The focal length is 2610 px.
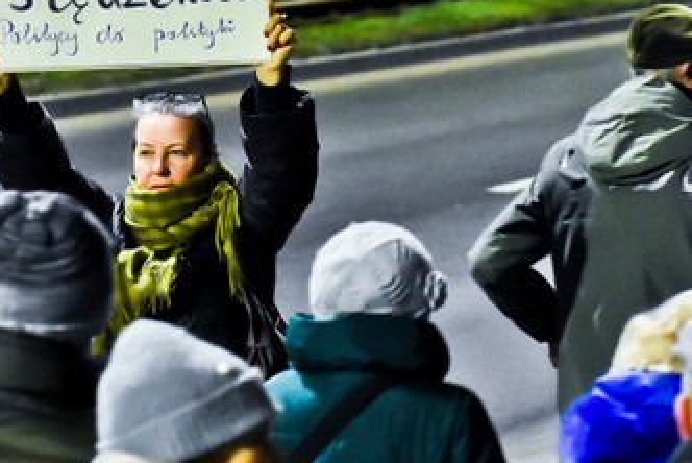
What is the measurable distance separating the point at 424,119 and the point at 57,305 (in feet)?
46.2

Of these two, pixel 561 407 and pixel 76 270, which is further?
pixel 561 407

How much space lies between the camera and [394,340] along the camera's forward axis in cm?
449

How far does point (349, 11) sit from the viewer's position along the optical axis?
24065 millimetres

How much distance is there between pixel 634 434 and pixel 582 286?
2083 mm

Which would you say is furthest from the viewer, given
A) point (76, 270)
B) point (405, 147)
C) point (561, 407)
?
point (405, 147)

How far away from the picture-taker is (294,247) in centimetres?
1338

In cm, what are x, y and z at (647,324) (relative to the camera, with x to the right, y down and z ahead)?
(50, 15, 433)

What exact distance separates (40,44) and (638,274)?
1512 mm

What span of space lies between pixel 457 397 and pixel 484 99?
14690 mm

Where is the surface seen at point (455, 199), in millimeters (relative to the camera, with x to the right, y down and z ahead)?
(621, -183, 14807)

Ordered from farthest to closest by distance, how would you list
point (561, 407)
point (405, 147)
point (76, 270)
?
1. point (405, 147)
2. point (561, 407)
3. point (76, 270)

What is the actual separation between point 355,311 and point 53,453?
74 cm

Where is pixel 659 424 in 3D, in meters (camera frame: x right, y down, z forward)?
(0.49, 0.30, 4.10)

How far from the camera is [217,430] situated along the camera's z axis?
3.52 m

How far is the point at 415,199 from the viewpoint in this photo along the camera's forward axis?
14.8 metres

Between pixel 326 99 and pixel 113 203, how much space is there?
42.8ft

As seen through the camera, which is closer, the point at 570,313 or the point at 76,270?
the point at 76,270

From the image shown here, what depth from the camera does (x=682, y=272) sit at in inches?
237

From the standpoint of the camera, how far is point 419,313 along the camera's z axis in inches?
179

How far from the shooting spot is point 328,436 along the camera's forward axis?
4.47 m

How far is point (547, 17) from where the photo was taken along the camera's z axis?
2336 cm
